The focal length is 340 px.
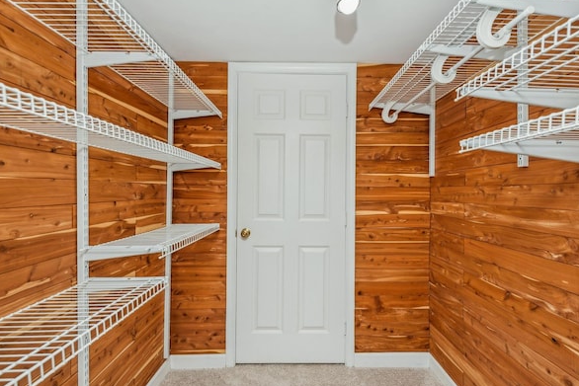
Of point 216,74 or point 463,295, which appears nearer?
point 463,295

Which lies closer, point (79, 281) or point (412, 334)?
point (79, 281)

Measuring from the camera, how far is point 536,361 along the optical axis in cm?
132

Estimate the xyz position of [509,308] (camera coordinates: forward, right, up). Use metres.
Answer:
(1.49, 1.00, -0.52)

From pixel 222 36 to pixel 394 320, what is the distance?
2.15 meters

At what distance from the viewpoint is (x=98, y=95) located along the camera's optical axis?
1566 mm

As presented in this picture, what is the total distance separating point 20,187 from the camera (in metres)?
1.15

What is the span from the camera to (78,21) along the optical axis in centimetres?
135

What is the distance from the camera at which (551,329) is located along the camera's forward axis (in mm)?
1249

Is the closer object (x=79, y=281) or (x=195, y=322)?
(x=79, y=281)

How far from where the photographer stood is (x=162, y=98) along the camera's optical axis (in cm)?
208

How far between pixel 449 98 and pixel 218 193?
64.1 inches

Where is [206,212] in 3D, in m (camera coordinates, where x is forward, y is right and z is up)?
(2.34, -0.57, -0.14)

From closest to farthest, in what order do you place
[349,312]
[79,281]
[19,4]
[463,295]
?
[19,4] → [79,281] → [463,295] → [349,312]

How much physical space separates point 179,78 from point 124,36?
358 mm

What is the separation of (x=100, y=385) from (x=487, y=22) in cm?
206

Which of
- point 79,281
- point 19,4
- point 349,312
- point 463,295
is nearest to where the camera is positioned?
point 19,4

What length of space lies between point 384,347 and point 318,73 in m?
1.97

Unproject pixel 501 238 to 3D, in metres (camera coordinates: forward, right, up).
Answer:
(1.55, 1.00, -0.21)

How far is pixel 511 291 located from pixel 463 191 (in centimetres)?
62

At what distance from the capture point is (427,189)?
2.34 meters

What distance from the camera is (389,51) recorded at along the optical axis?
7.03 ft

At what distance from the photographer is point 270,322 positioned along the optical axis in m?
2.35
